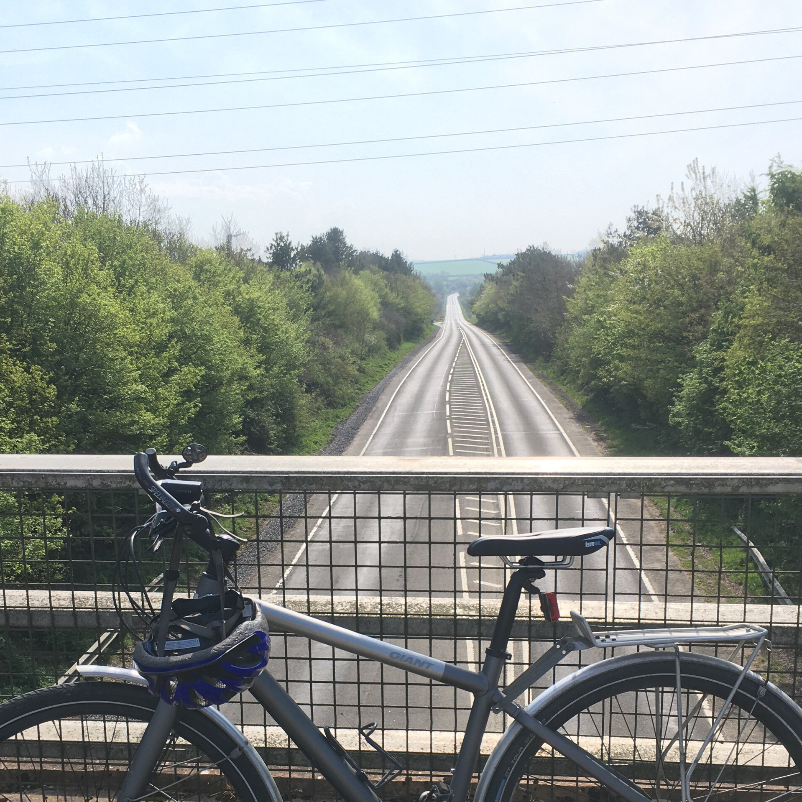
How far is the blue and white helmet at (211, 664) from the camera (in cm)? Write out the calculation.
Edge pixels: (139, 672), (267, 623)
Physical size ≈ 34.1 cm
Size in the image = √((267 − 139)² + (672 − 623)²) = 137 px
Focal length ≈ 1020 px
Depth = focal length × physical size ÷ size in the image = 1020 × 34.1 ÷ 137 = 253.9 cm
